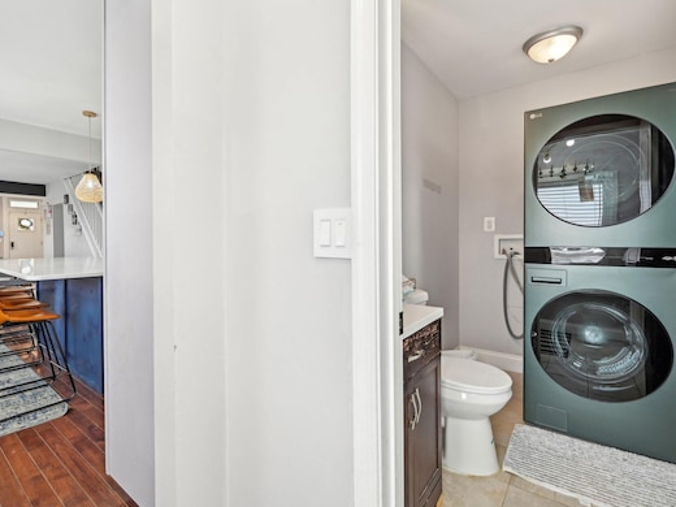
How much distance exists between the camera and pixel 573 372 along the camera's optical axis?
1.97 meters

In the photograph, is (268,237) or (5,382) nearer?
(268,237)

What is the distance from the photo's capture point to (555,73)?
270cm

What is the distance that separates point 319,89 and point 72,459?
2150 mm

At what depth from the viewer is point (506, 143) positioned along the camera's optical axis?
2948 mm

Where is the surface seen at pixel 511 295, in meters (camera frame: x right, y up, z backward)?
(1.43, -0.35, -2.95)

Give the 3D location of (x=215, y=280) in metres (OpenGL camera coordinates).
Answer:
(-0.39, -0.08, -1.08)

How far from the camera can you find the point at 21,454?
5.77 ft

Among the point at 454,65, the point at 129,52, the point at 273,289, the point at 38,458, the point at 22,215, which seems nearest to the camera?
the point at 273,289

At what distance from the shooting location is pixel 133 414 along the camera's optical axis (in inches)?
55.5

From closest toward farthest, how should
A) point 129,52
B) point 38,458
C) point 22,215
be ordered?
point 129,52, point 38,458, point 22,215

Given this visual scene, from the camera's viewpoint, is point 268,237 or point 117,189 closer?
point 268,237

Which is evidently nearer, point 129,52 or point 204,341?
point 204,341

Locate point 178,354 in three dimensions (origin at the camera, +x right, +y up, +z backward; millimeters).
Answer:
(-468, -293, -998)

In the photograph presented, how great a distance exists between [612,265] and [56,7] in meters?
3.74

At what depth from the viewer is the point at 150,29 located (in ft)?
4.16

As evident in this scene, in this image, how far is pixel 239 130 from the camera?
107 cm

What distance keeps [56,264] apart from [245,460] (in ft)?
10.5

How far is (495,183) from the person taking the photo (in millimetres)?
3005

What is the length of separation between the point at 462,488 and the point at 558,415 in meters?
0.78

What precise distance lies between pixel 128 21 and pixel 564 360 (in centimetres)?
269

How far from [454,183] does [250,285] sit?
2.48 metres

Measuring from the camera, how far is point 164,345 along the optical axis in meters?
1.02
